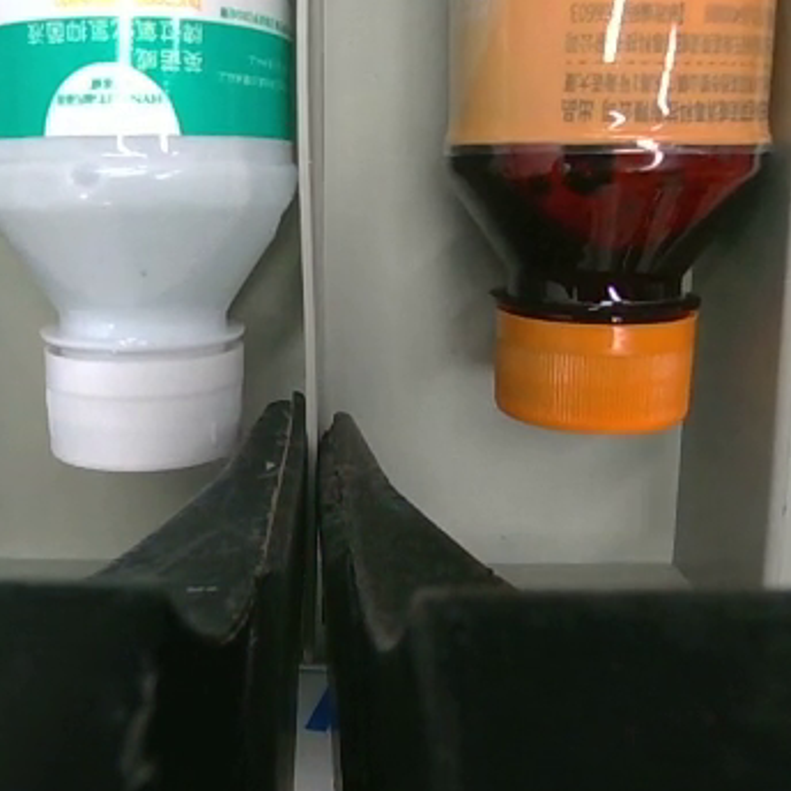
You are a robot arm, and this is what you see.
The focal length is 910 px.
Operator: For my lab report, what is the width of the orange cap? No need to be exact.
Robot: about 15 mm
Operator: What's the camera depth reading for the orange cap? No need to be exact.
Robot: about 125 mm
Operator: If you measured the orange cap with a tape, what would you get along its longest side? No need to be exact.
Robot: about 27 mm
